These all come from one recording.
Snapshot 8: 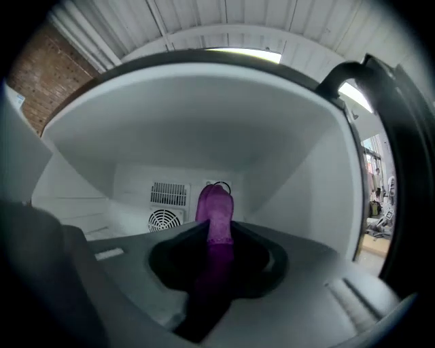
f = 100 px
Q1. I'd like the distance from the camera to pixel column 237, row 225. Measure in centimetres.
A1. 8.9 centimetres.

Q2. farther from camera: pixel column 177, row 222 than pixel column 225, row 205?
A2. Yes.

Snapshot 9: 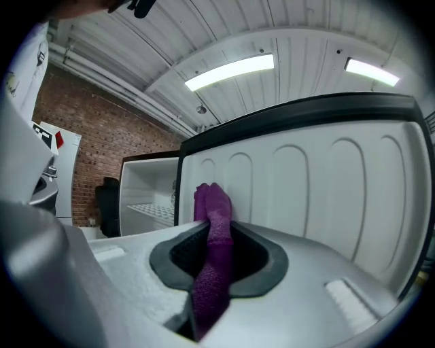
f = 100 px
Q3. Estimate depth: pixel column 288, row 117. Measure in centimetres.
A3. 8.7 centimetres.

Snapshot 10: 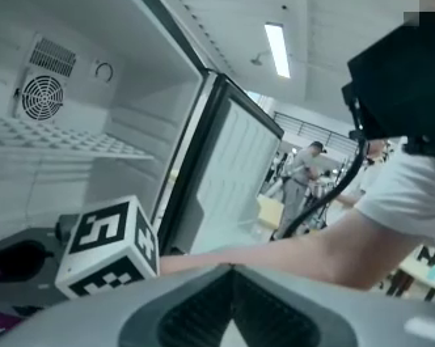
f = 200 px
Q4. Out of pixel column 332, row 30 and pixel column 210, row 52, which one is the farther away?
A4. Pixel column 210, row 52.

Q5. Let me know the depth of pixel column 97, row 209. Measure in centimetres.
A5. 17.5 centimetres.

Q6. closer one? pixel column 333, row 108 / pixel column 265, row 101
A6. Pixel column 333, row 108.

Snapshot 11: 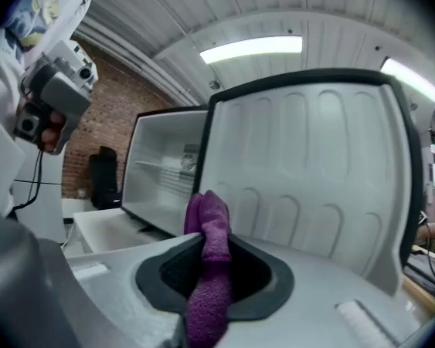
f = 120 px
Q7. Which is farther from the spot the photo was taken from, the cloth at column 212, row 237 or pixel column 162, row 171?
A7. Pixel column 162, row 171.

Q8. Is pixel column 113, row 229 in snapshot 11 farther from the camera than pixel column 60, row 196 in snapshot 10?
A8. No.

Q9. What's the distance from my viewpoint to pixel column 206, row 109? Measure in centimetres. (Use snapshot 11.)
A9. 33.4 centimetres.

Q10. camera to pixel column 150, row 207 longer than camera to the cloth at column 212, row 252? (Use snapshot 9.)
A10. Yes.

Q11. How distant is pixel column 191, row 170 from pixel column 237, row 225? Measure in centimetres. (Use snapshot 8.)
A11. 15.7 centimetres.

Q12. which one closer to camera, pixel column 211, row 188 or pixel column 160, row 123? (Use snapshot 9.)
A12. Pixel column 211, row 188.

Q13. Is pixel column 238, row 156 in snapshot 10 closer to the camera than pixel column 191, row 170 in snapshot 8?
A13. No.

